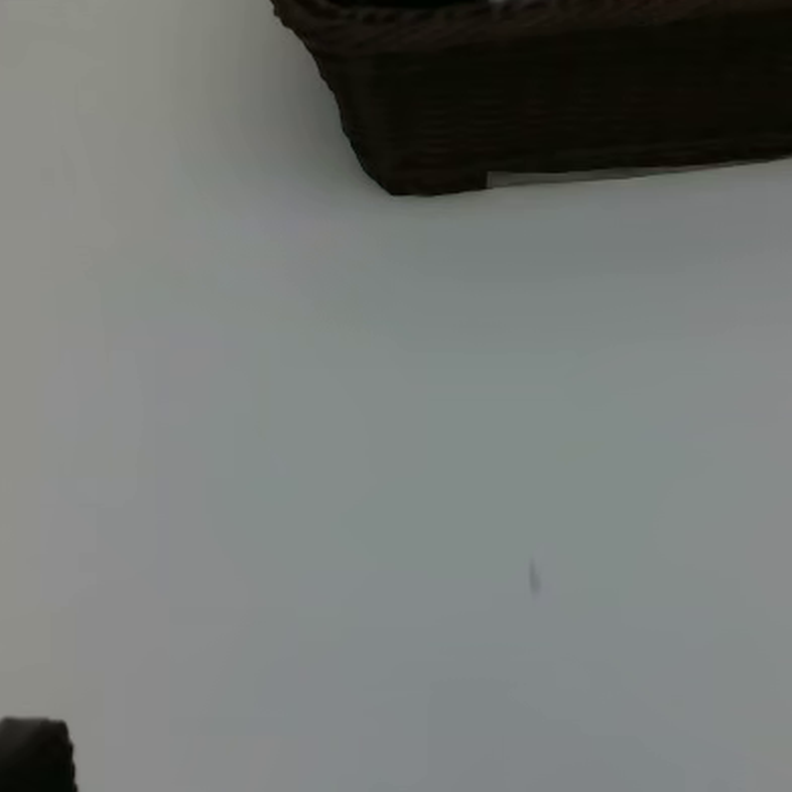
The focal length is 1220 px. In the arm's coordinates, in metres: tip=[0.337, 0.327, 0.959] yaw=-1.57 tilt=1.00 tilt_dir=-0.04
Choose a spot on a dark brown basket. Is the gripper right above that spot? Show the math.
Dark brown basket: at (782, 61)
Going straight down, the gripper lands: below the picture
Gap right in the picture ≈ 0.146 m
Gap up in the picture ≈ 0.352 m
Picture right, in the arm's axes = (cos(yaw), sin(yaw)) = (cos(-1.57), sin(-1.57)) = (0.001, -1.000)
Picture up, in the arm's axes = (-sin(yaw), cos(yaw)) = (1.000, 0.001)
Move = gap right × picture right + gap up × picture up = 0.146 × (0.001, -1.000) + 0.352 × (1.000, 0.001) = (0.352, -0.146) m
Goal = tip + move = (0.337, 0.327) + (0.352, -0.146) = (0.689, 0.181) m
Length of the move = √(0.352² + (-0.146)²) = 0.381 m
Lined up (within 0.02 m)? 0.381 ≥ 0.02, so no
